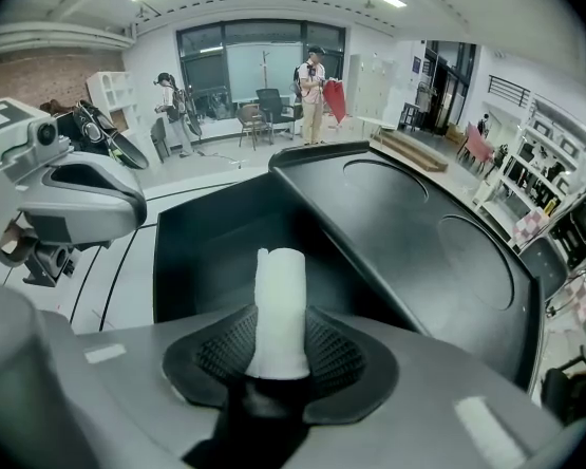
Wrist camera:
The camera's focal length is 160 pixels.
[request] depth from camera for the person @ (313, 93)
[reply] roughly 1689mm
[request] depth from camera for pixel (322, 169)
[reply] roughly 138mm
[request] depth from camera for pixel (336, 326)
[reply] roughly 80mm
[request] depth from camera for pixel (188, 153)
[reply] roughly 2649mm
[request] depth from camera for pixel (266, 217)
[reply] roughly 175mm
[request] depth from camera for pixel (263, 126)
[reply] roughly 2597mm
